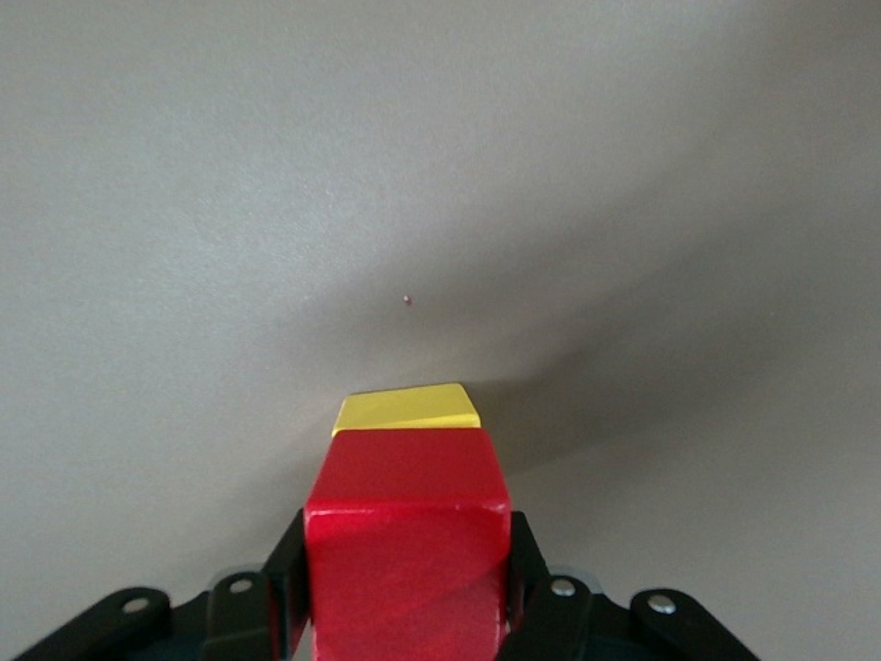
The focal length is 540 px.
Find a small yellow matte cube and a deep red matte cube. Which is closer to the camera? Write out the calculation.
Small yellow matte cube: pixel (408, 408), depth: about 20.1 cm
Deep red matte cube: pixel (405, 552), depth: about 13.4 cm
Comparison: 13.4 < 20.1
Closer to the camera: deep red matte cube
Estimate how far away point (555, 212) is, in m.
0.222
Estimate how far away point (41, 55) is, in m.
0.196
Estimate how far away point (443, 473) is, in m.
0.149
